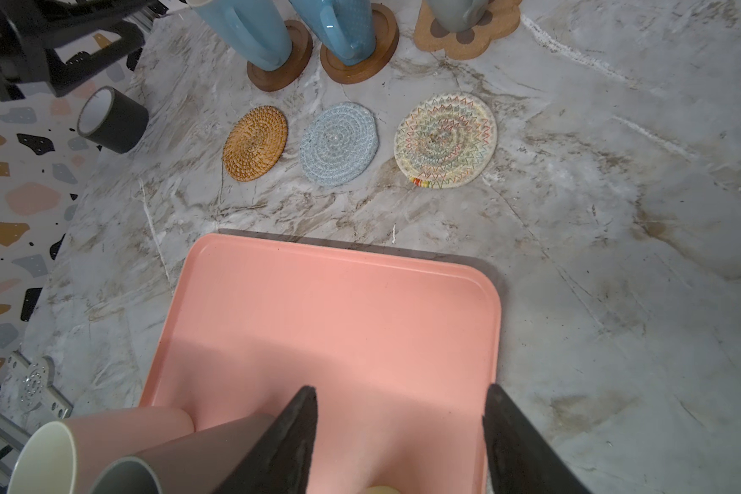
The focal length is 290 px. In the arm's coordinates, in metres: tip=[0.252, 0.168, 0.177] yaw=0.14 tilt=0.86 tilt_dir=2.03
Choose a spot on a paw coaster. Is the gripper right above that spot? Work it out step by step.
Paw coaster: at (472, 39)
Where the gripper would land: (464, 365)
Gap right in the image ≈ 0.037 m
Gap up in the image ≈ 0.314 m
Image right, in the arm's axes = (cos(yaw), sin(yaw)) = (cos(0.14), sin(0.14)) = (0.990, 0.140)
Image up, in the arm's axes = (-sin(yaw), cos(yaw)) = (-0.140, 0.990)
Move = gap right × image right + gap up × image up = 0.037 × (0.990, 0.140) + 0.314 × (-0.140, 0.990) = (-0.007, 0.316) m
Goal = tip + move = (0.252, 0.168) + (-0.007, 0.316) = (0.245, 0.484) m
Distance to move = √((-0.007)² + 0.316²) = 0.316 m
Lined up (within 0.02 m)? 0.316 ≥ 0.02, so no
